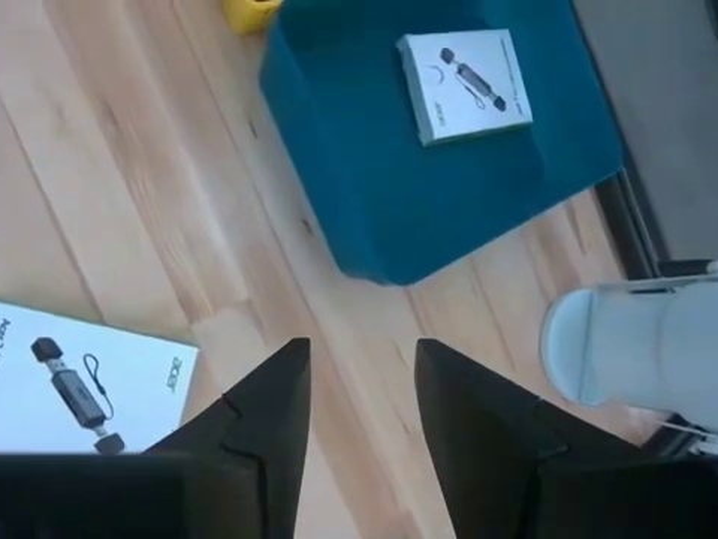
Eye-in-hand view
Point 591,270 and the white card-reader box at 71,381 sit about 446 millimetres from each other.
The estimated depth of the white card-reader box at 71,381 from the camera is 252 millimetres.
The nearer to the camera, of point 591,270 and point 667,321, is point 667,321.
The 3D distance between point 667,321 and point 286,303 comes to 268 millimetres.
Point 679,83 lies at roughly 2156 millimetres from the camera.
